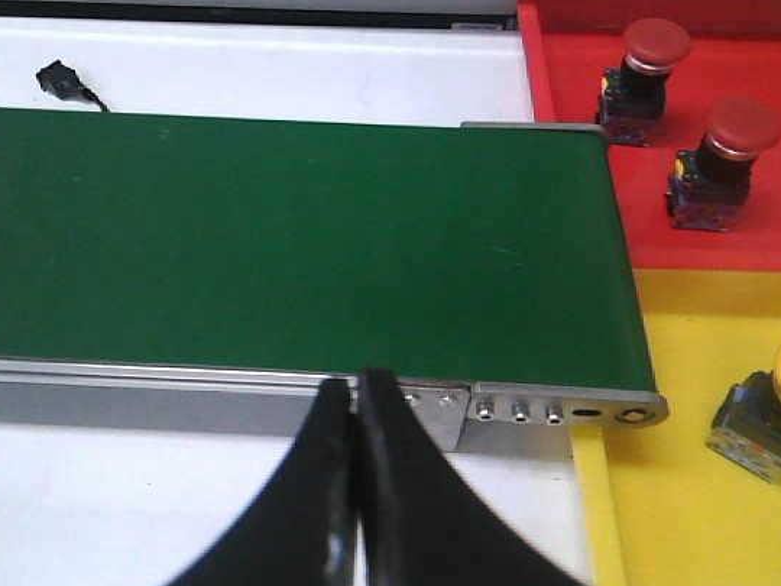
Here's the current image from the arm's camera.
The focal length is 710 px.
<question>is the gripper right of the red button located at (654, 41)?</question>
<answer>No.</answer>
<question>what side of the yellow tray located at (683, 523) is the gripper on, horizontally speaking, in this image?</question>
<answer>left</answer>
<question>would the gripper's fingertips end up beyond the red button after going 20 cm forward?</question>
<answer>No.</answer>
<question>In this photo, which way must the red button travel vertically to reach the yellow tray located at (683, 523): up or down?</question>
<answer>down</answer>
